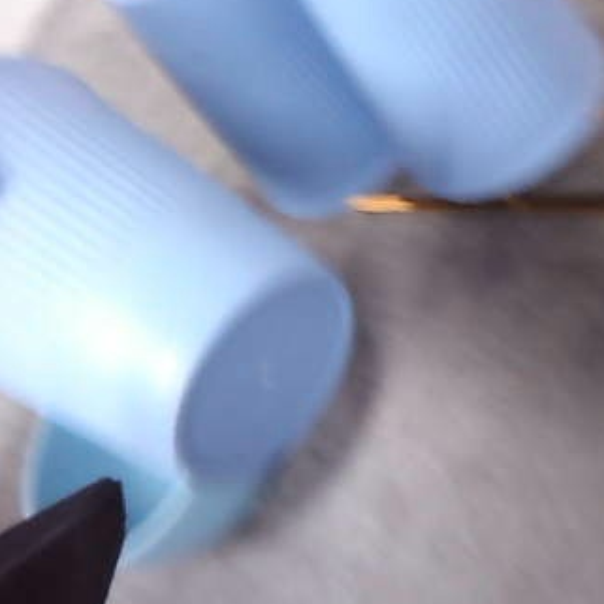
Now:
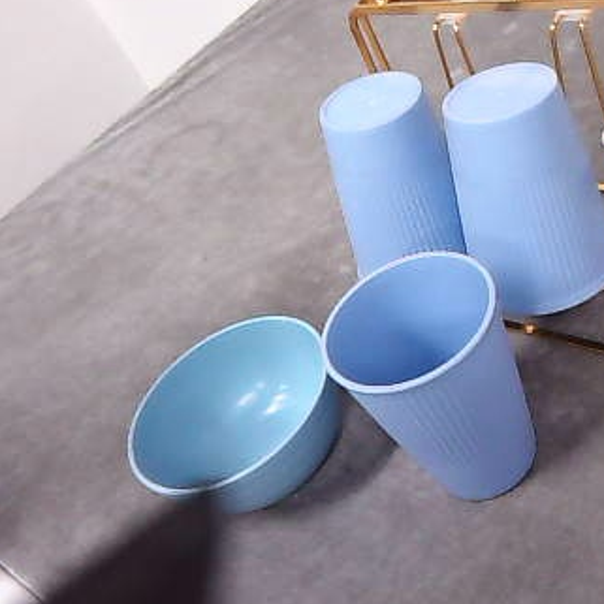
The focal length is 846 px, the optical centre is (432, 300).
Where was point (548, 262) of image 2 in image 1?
[494, 107]
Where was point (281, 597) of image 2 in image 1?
out of view
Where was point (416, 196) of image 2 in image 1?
[282, 62]
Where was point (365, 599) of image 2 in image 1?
out of view
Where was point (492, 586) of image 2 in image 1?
[527, 599]
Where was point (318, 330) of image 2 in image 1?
hidden
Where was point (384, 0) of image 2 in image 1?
out of view
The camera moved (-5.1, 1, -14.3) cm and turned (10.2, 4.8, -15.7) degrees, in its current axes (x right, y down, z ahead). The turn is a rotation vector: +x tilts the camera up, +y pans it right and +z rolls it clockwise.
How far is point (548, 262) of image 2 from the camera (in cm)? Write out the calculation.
In image 1: (494, 107)
Lens distortion: small
Corrected for the turn = (494, 107) rotated by (-10.2, -4.8, 15.7) degrees = (451, 273)
Disparity in x = 451 - 548 = -97 px
Pixels from centre = 451 - 432 = 19 px
Depth = (focal length * move right - pixels from centre * move ahead) / disparity = (846 * (-5.1) - 19 * (-14.3)) / (-97) = (-4314.6 - (-271.7)) / (-97) = -4042.9 / (-97) = 41.7 cm
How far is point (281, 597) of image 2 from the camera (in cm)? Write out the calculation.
In image 1: out of view, so can't triangulate
Estimated depth ≈ 42.9 cm
